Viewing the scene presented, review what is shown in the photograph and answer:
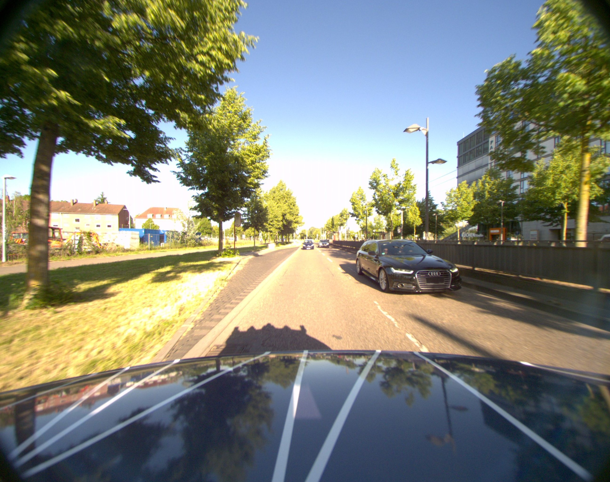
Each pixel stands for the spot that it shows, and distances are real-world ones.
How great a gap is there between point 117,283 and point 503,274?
12.1 m

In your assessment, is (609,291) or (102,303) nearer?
(609,291)

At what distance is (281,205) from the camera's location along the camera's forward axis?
1586 inches

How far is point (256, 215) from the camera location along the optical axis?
25.1 metres

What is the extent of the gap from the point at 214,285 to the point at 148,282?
287 cm

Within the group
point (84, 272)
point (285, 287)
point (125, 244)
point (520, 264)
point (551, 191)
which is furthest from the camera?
point (125, 244)

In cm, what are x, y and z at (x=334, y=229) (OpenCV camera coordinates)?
(699, -339, 5392)

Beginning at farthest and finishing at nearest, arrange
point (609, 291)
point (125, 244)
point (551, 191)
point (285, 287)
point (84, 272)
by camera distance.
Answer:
point (125, 244)
point (551, 191)
point (84, 272)
point (285, 287)
point (609, 291)

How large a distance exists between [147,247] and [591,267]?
2862 centimetres

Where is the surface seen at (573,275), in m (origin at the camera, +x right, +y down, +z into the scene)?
(5.30, 0.64, 4.25)

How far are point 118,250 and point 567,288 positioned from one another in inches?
1037

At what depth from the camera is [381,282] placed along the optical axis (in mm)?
6463

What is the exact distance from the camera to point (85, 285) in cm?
727

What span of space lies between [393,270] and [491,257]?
9.22 feet

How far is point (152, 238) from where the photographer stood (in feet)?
83.8

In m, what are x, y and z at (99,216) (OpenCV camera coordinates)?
(-65.20, -8.54, 67.73)

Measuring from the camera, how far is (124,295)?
6193 millimetres

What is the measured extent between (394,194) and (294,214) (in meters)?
37.9

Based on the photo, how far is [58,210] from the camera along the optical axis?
64711mm

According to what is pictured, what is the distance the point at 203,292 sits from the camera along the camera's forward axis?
621 centimetres

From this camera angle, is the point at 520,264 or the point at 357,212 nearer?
the point at 520,264

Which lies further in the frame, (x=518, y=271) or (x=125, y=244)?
(x=125, y=244)

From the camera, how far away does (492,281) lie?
592cm
